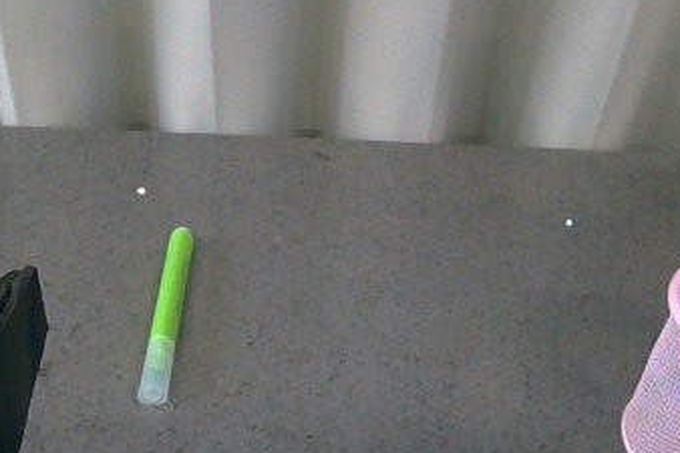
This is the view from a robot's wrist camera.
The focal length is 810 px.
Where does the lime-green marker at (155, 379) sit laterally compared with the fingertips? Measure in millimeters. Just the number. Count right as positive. -80
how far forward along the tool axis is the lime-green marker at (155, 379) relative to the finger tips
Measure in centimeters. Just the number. 23.3
